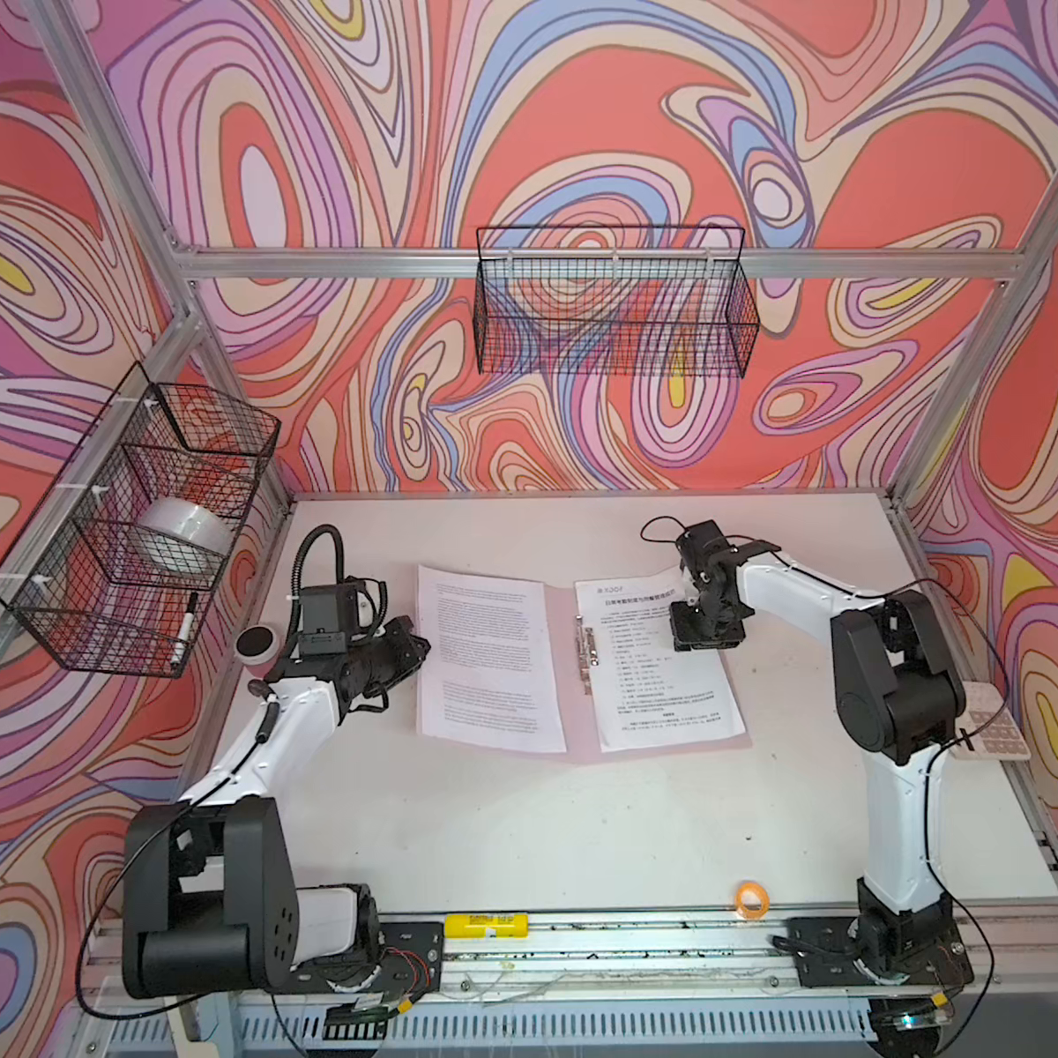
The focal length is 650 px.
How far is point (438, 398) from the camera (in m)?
1.124
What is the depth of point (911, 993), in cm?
73.9
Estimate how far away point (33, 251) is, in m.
0.690
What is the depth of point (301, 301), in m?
0.984
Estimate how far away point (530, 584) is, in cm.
107.7
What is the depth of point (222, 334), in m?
1.009
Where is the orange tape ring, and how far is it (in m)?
(747, 889), 0.792 m
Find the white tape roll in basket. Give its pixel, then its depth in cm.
(188, 536), 73.9 cm
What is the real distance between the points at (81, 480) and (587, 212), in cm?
72.1
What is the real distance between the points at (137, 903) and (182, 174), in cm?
86.8
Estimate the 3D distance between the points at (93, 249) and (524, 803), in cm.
87.8
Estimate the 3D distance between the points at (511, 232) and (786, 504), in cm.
72.1
